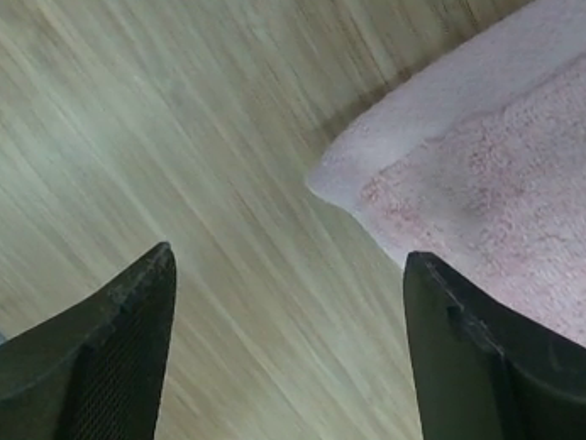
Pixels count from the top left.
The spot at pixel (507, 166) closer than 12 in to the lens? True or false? true
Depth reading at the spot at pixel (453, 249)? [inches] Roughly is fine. 7 in
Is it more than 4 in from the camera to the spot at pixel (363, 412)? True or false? true
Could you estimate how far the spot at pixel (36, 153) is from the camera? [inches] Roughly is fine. 7 in
